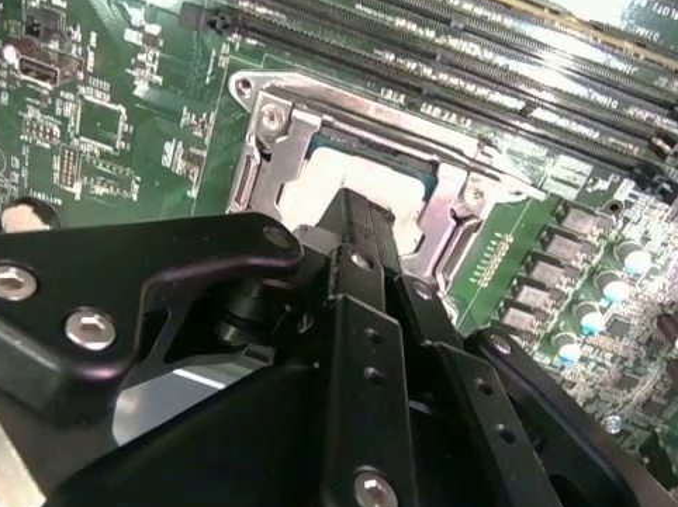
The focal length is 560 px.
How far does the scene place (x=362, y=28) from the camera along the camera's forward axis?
16.6 cm

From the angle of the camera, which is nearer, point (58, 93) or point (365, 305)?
point (365, 305)

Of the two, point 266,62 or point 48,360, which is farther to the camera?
point 266,62

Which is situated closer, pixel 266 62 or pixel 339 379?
pixel 339 379

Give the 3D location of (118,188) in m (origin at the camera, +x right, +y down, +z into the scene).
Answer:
(-0.081, -0.024, 0.203)

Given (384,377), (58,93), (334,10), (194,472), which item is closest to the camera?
(194,472)

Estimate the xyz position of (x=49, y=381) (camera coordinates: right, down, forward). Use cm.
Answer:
(-3.5, 1.6, 6.6)

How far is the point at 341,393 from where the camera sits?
7.8cm

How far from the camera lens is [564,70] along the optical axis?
6.53 inches

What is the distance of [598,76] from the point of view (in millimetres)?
166

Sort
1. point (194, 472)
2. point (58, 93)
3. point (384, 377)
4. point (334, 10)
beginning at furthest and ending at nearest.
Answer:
point (58, 93), point (334, 10), point (384, 377), point (194, 472)

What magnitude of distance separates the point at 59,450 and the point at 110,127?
150mm

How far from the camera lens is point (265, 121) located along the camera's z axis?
0.178 metres

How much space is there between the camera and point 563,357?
0.683ft

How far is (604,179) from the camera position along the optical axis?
0.183 meters

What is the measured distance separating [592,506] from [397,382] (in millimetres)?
45

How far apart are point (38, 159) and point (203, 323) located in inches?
5.28

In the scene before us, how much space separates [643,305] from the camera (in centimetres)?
20.3

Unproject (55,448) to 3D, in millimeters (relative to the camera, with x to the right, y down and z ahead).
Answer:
(-35, 24, 66)

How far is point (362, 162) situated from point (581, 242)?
0.078 m

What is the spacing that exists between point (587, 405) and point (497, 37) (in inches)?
5.93

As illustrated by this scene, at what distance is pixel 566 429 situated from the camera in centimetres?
10.4
